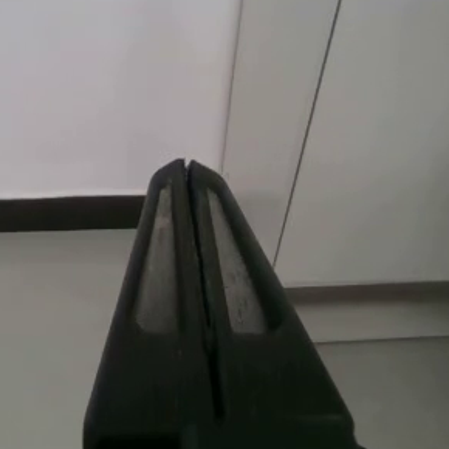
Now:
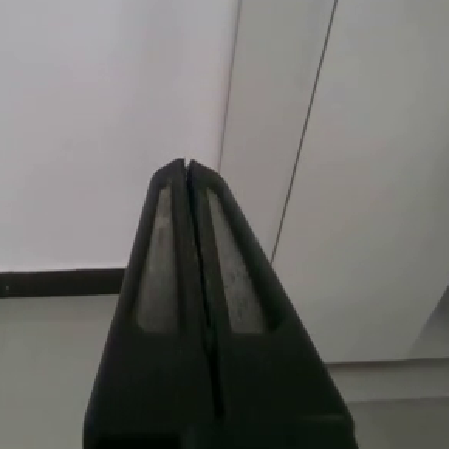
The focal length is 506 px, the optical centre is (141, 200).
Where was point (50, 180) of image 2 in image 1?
[35, 77]
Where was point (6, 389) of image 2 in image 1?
out of view
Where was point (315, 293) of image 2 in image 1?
[358, 176]
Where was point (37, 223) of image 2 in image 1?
[22, 136]
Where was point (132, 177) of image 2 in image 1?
[131, 74]
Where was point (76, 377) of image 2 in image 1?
[69, 314]
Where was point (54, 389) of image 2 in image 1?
[44, 327]
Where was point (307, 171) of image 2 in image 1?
out of view
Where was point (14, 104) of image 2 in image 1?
out of view
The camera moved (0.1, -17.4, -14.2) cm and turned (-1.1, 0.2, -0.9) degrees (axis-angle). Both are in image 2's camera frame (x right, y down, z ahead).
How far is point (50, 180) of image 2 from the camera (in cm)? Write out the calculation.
Same point in image 1: (35, 77)
Lens distortion: small
Corrected for the turn = (35, 77) rotated by (1.1, -0.2, 0.9) degrees = (35, 65)
Disparity in y = 65 - 180 = -115 px
Pixels from centre = 65 - 200 = -135 px
Depth = (focal length * move down - pixels from centre * move ahead) / disparity = (506 * (-17.4) - (-135) * (-14.2)) / (-115) = (-8804.4 - 1917) / (-115) = -10721.4 / (-115) = 93.2 cm
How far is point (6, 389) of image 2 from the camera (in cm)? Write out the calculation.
Same point in image 1: out of view, so can't triangulate
Estimated depth ~ 96.7 cm
